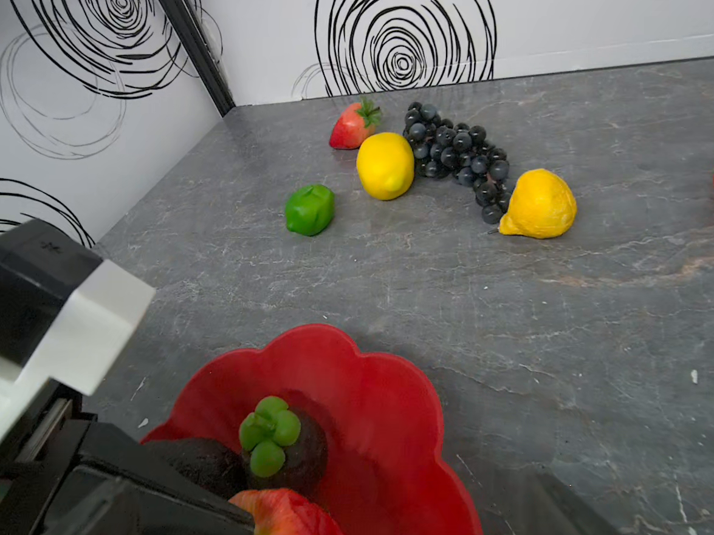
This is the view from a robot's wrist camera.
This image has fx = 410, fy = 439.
**Point (589, 147): more than 0.2 meters from the lens or not? Answer yes or no.**
yes

**How far is it from point (589, 147) over to point (614, 221)?**
approximately 0.107 meters

**What's the z-distance of point (614, 221) from the camera?**
approximately 0.371 meters

**depth from camera for point (81, 374)**
approximately 0.115 meters

